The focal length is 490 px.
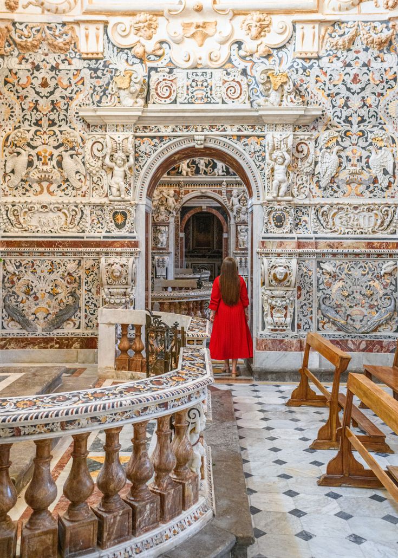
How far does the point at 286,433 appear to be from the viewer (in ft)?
16.5

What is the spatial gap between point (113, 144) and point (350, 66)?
3.78 metres

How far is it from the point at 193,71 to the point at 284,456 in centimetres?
568

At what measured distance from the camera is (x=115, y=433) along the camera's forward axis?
230cm

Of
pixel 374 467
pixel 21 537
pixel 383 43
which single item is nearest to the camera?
pixel 21 537

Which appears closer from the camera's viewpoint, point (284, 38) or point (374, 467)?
point (374, 467)

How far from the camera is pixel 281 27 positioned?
732 cm

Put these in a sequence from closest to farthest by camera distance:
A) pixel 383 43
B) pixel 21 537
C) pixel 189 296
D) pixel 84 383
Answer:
1. pixel 21 537
2. pixel 84 383
3. pixel 383 43
4. pixel 189 296

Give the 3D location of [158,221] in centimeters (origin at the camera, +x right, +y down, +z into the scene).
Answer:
(-137, -197, 1659)

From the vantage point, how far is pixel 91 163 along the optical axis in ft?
24.4

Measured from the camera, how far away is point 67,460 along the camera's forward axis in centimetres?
396

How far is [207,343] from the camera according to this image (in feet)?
31.6

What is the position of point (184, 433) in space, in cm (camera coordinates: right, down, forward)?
(-8, 86, 271)

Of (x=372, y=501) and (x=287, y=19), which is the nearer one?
(x=372, y=501)

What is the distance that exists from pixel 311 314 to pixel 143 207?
10.1 ft

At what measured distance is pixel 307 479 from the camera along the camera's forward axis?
3994mm

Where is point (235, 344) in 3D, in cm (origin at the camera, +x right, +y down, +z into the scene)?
(54, 98, 725)

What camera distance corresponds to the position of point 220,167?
1653 centimetres

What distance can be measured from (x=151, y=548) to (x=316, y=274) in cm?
564

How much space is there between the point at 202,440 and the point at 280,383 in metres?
4.09

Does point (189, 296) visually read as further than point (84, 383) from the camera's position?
Yes

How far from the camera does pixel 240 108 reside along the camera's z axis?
729 cm

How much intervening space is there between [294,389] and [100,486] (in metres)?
4.19
